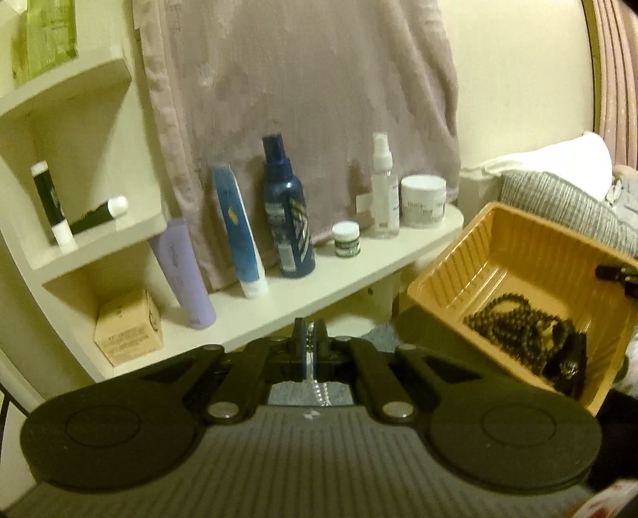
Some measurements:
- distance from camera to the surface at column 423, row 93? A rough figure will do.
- That's 342 millimeters.
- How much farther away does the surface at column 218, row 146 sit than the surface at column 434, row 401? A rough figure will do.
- 196 millimeters more distance.
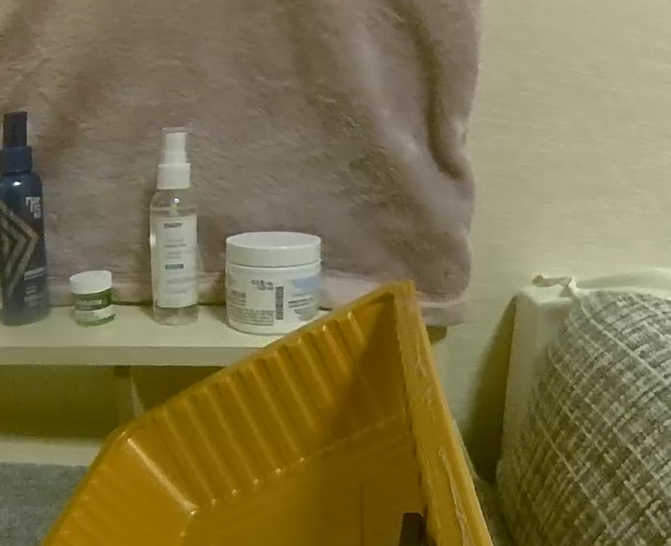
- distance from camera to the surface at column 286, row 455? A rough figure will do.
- That's 312 millimeters.
